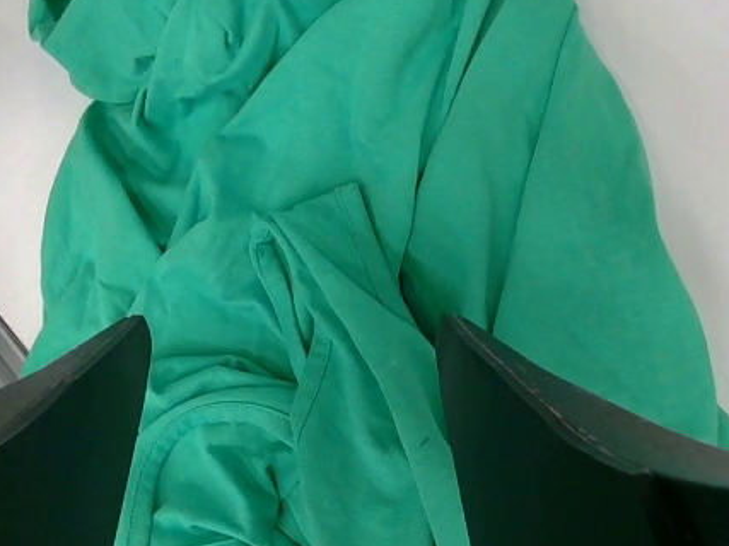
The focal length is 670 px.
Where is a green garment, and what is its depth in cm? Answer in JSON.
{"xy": [355, 133], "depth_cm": 27.1}
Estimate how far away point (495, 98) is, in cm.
25.4
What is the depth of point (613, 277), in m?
0.236
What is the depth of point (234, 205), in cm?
29.2
